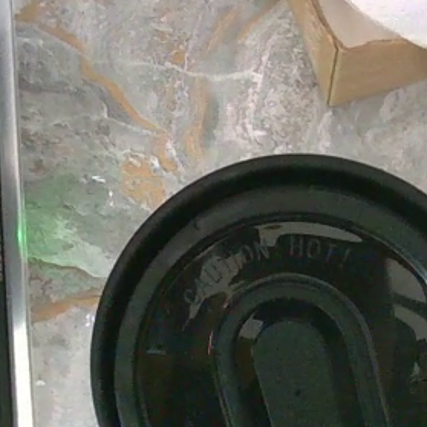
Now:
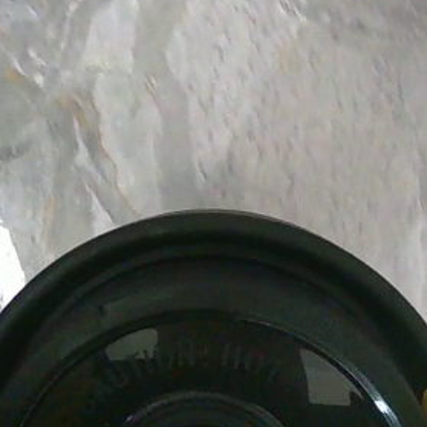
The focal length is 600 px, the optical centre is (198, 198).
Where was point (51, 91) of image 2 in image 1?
hidden
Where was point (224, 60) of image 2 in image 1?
hidden
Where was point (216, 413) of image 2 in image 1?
moved
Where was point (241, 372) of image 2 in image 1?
moved
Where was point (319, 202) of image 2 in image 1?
out of view
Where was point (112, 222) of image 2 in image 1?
hidden
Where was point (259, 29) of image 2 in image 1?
hidden
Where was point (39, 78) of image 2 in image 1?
hidden
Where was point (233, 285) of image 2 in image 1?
moved
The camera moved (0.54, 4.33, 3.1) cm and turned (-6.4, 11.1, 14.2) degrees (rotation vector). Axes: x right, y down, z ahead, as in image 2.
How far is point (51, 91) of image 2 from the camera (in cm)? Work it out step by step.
Same point in image 1: hidden, so can't triangulate
Depth by eye ≈ 20.8 cm
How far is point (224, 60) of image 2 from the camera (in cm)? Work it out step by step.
Same point in image 1: hidden, so can't triangulate
Depth by eye ≈ 20.7 cm
